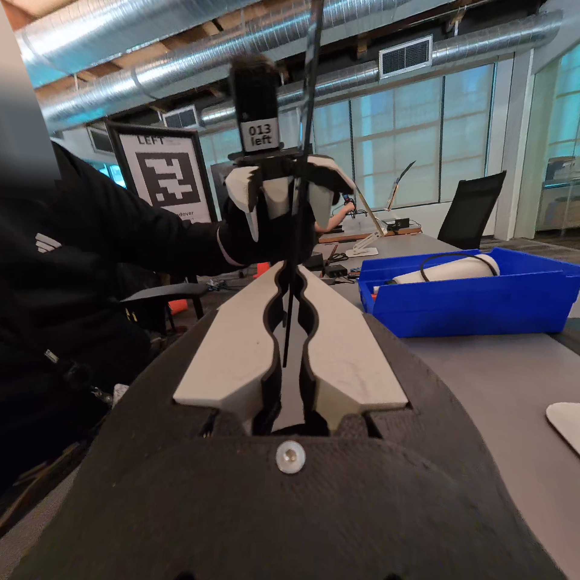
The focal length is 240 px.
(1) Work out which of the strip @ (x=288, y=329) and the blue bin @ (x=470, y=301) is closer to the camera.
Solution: The strip.
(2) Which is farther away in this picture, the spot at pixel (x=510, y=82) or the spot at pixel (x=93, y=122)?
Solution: The spot at pixel (x=93, y=122).
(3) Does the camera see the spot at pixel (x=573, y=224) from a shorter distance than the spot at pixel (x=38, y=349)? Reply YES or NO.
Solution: NO.
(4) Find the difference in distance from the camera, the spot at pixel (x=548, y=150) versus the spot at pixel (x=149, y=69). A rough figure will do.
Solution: 0.7 m.
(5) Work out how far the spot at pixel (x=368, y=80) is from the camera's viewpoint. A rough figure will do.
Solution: 3.7 m.
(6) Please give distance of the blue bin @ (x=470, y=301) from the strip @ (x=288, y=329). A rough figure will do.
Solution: 0.3 m.
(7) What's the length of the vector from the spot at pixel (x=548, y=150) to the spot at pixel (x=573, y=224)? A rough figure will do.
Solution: 1.2 m.
